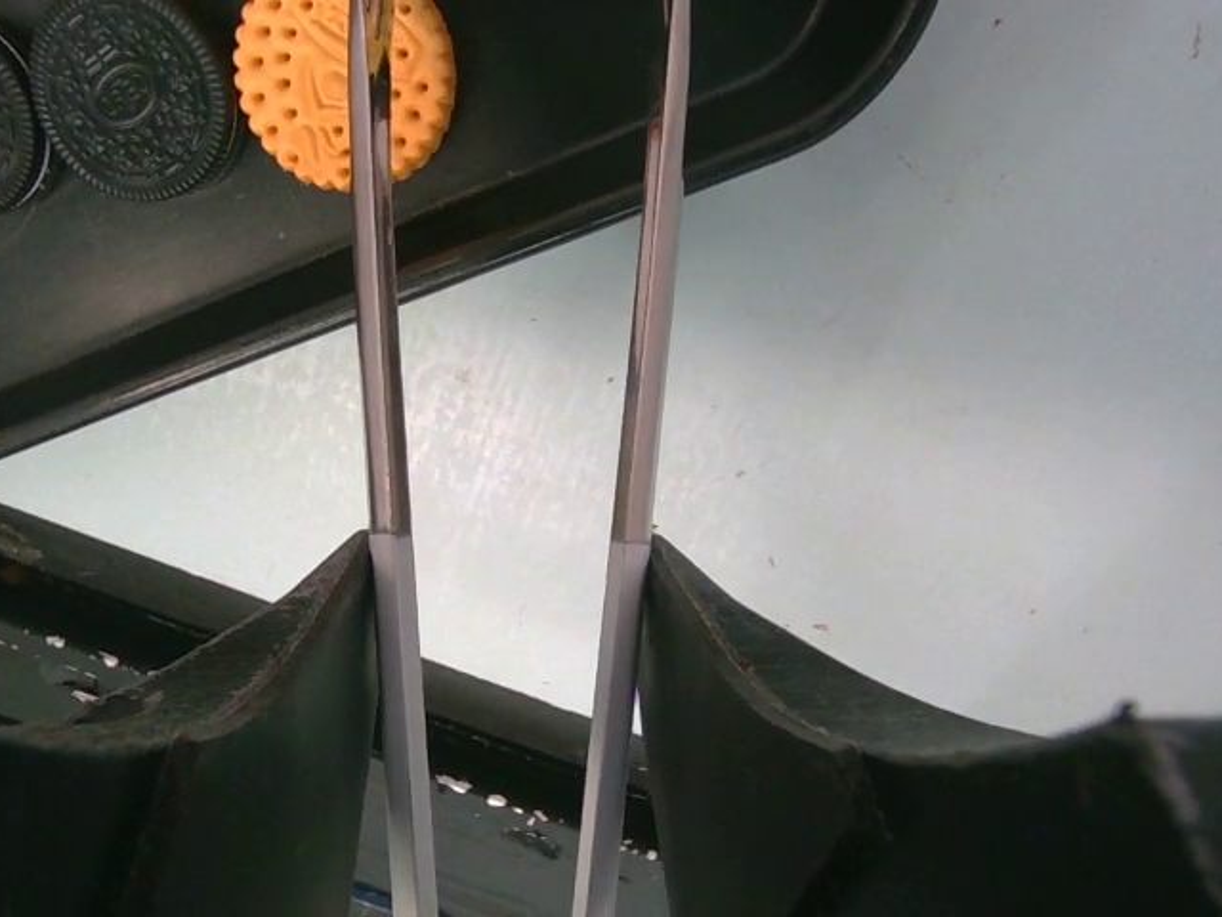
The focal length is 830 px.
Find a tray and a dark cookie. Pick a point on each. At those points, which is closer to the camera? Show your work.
Tray: pixel (48, 314), depth ~ 21.3 cm
Dark cookie: pixel (132, 85), depth ~ 17.8 cm
Comparison: 17.8 < 21.3
Closer: dark cookie
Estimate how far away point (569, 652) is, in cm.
23.7
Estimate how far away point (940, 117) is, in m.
0.174
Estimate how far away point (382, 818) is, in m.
0.102
